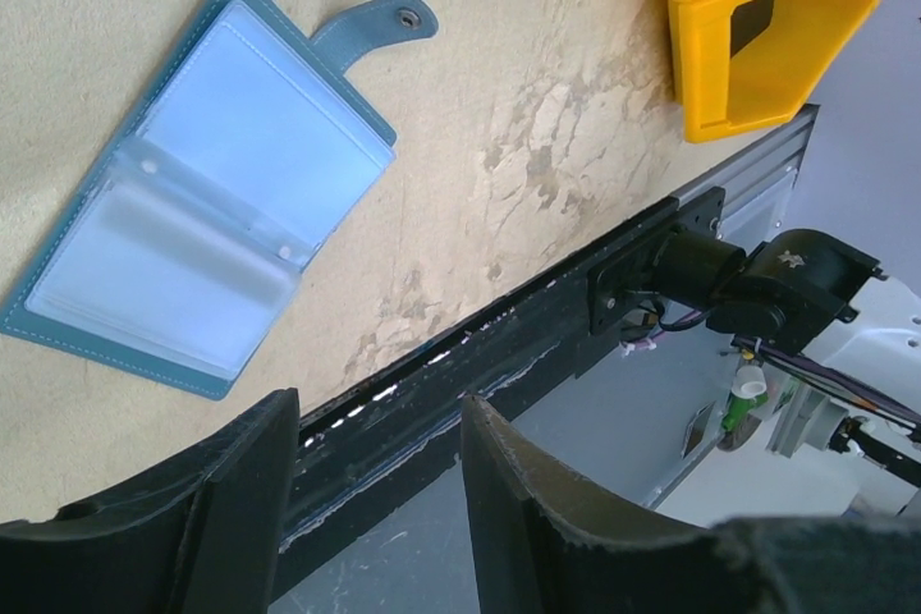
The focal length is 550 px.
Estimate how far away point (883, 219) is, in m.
0.600
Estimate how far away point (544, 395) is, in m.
0.482
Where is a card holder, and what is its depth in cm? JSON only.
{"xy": [238, 165], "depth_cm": 22.3}
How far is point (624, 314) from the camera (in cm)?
50.3
